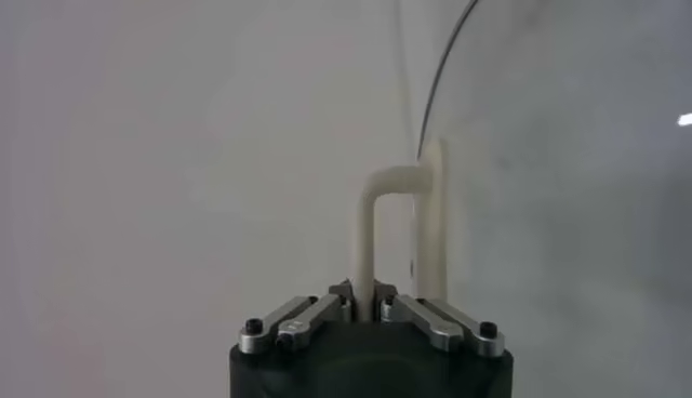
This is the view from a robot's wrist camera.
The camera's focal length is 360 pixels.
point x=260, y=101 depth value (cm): 55
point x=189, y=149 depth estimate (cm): 54
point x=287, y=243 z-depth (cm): 55
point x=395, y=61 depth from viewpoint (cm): 57
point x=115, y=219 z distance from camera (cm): 53
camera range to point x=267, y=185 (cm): 55
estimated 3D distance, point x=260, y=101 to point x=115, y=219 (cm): 28
